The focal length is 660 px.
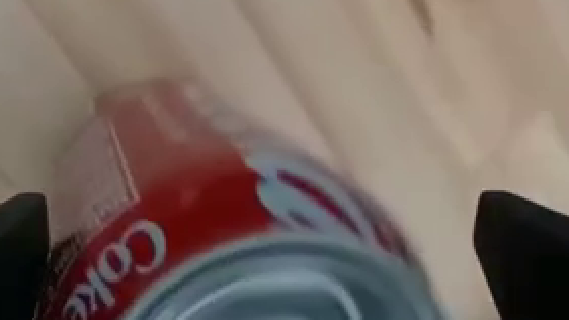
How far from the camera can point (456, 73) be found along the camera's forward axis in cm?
22.7

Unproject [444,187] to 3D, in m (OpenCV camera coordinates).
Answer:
(0.054, 0.009, 0.234)

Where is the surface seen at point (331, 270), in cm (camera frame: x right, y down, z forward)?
(0.6, 1.4, 8.7)

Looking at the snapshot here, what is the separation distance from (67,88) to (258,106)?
5.9 cm

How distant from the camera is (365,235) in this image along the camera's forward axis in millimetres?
91

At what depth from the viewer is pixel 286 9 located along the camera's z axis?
20.3cm

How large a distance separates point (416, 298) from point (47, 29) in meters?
0.135

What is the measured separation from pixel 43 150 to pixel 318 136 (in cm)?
8.7

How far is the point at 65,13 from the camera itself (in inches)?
7.16

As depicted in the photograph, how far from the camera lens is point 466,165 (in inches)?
9.26

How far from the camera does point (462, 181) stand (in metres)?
0.236

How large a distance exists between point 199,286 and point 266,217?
12mm

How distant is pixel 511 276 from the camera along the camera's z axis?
0.336ft

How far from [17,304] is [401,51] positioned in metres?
0.159

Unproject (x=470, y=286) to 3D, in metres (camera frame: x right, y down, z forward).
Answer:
(0.065, 0.044, 0.246)

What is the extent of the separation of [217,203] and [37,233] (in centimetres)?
3.1

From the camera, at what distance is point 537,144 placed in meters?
0.242

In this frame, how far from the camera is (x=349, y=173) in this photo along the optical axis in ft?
0.726
